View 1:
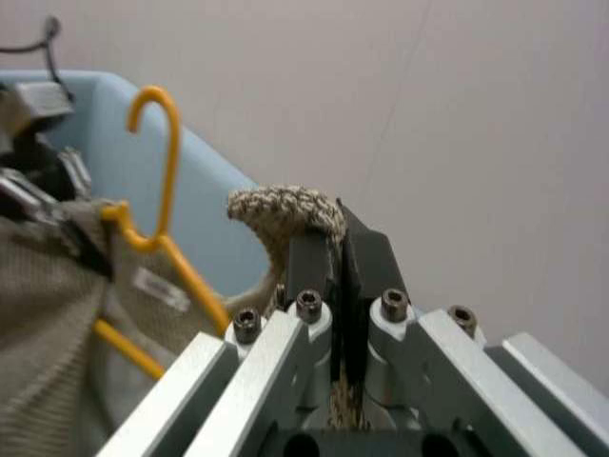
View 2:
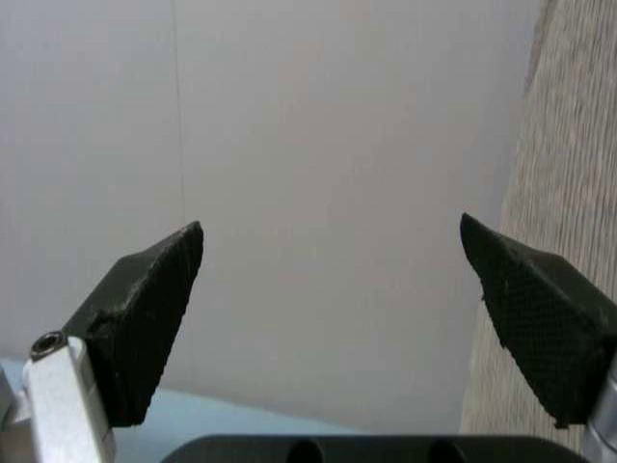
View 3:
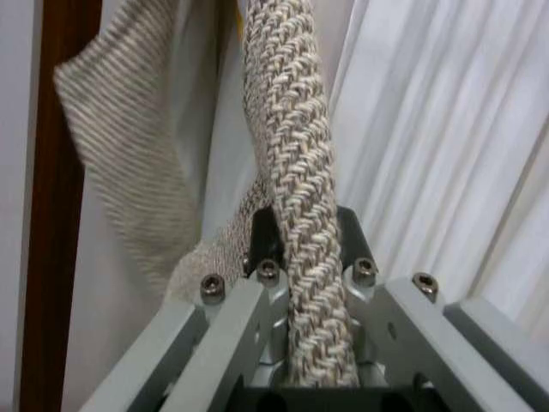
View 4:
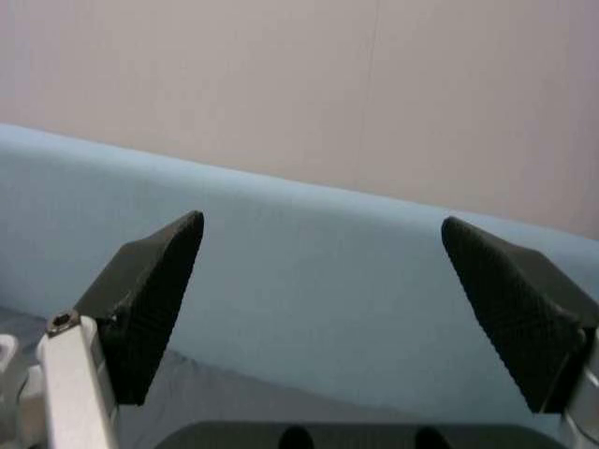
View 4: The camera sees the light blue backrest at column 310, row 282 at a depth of 403 millimetres.
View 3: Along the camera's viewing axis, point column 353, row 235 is 111 millimetres out.
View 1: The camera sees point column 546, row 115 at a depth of 561 millimetres.
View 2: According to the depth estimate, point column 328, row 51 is 576 millimetres from the camera.
